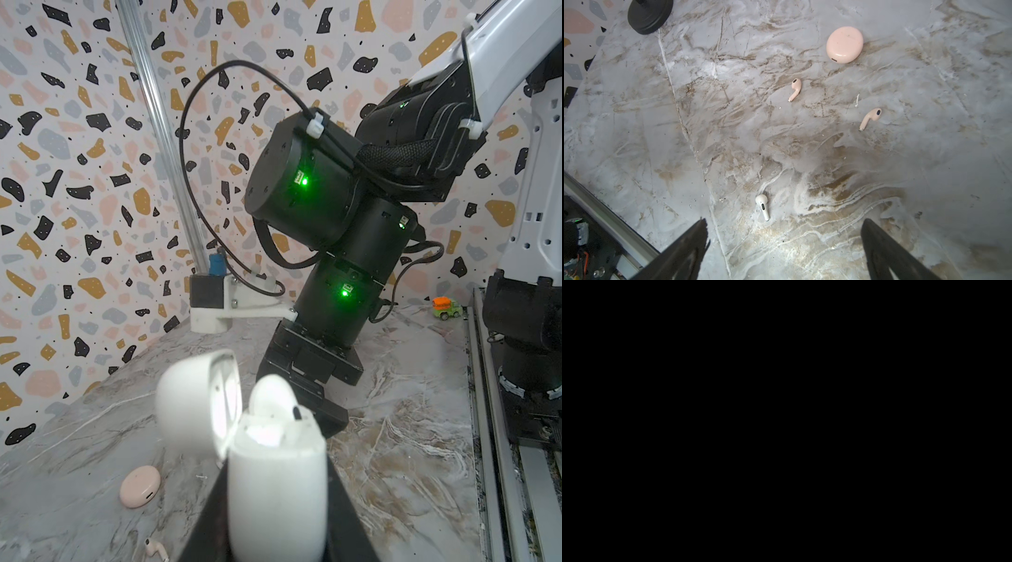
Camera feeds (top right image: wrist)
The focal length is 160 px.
For my lab report, what is the width of the shut pink case at x=844, y=45, in cm? Number only.
=> 4.9
depth of the shut pink case at x=844, y=45
I need it in cm. Number only.
=> 21.7
